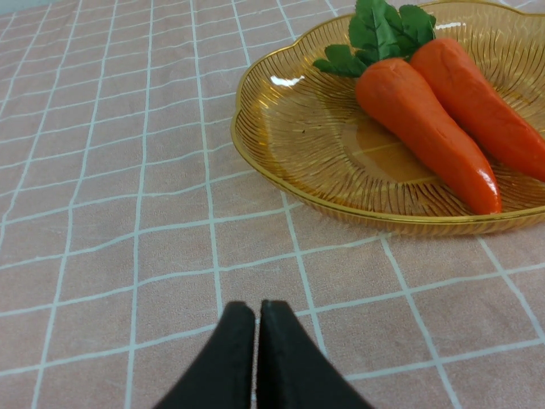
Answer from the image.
Query: depth check: point (532, 95) vs point (371, 208), which is farther
Result: Point (532, 95).
Query: Please determine how far apart point (532, 95) and the amber plate at (299, 147) are.
Result: 16.3cm.
Query: Which one is closer to the lens, the amber plate at (299, 147) or point (231, 393), in this image?
Result: Point (231, 393).
Query: Out of point (376, 105) and point (85, 343), which is closer in?
Result: Point (85, 343).
